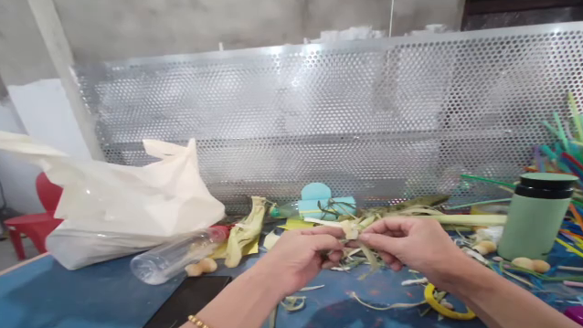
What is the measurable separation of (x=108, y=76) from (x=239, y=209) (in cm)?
50.5

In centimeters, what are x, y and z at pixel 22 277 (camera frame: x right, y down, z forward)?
(-47.8, 26.2, 45.8)

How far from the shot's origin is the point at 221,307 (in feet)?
0.746

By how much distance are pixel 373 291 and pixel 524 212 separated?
29.1cm

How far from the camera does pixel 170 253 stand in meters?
0.447

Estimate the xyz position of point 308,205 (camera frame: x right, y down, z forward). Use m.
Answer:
(0.042, 0.133, 0.682)

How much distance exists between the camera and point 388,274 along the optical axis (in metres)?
0.413

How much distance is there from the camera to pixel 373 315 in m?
0.300

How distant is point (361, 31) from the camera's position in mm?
2241

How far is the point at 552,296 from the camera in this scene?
0.309 metres

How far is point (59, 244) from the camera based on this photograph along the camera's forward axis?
19.01 inches

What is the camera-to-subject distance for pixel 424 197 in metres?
0.692

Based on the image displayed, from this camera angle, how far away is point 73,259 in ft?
1.562

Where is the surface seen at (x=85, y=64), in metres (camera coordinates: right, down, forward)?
(-0.473, -0.290, 0.758)
